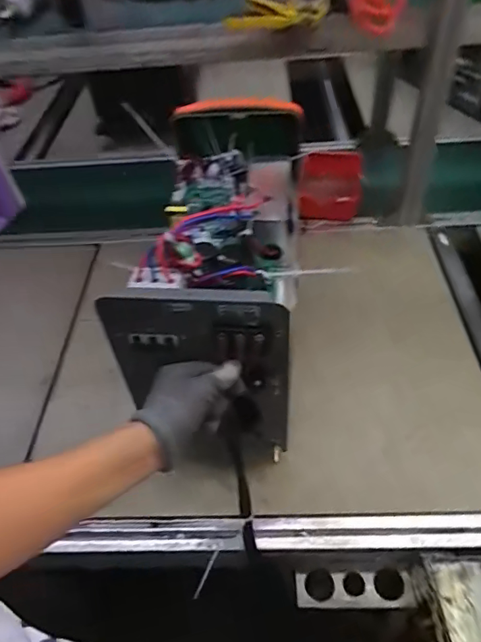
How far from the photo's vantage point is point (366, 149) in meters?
1.30

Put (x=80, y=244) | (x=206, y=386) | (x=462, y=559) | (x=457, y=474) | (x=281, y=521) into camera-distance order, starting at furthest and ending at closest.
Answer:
(x=80, y=244)
(x=457, y=474)
(x=281, y=521)
(x=462, y=559)
(x=206, y=386)

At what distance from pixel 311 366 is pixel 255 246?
324 mm

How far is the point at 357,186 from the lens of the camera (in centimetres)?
106.8

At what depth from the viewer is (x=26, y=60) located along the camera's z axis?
0.74m

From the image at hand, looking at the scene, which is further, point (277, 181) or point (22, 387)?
point (22, 387)

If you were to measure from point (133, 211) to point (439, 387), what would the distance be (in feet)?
2.28

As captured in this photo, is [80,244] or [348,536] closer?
[348,536]

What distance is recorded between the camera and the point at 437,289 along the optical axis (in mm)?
766

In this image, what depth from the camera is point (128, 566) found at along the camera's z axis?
67.3cm

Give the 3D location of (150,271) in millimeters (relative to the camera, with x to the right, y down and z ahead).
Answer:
(-96, -53, 515)

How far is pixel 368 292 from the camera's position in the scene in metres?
0.78

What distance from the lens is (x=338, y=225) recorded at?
1026 mm

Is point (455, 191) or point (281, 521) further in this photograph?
point (455, 191)

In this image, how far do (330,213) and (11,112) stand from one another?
881mm

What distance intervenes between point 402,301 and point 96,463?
1.813 ft

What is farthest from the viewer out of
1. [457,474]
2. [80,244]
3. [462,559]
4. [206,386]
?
[80,244]

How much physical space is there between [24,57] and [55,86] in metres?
0.66

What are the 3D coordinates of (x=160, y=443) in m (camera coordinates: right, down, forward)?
(-0.073, 0.112, 0.437)

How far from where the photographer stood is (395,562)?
2.088 feet

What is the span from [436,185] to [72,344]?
0.87 metres

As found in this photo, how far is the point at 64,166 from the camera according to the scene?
4.130 feet

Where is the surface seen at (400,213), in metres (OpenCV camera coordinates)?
(0.345, -0.232, 1.037)
